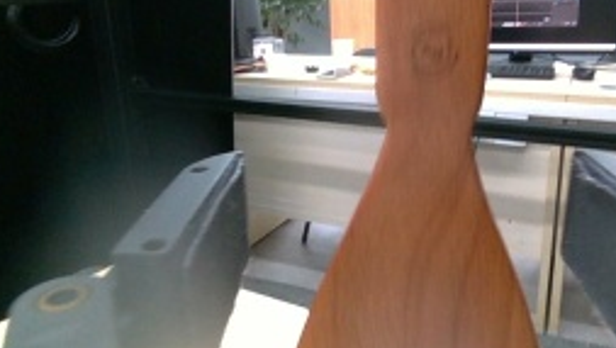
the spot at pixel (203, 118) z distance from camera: 1.60 m
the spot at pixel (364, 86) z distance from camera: 1.63 m
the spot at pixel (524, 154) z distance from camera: 1.49 m
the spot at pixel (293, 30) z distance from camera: 5.98 m
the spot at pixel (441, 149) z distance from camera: 0.11 m
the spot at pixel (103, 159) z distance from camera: 1.79 m
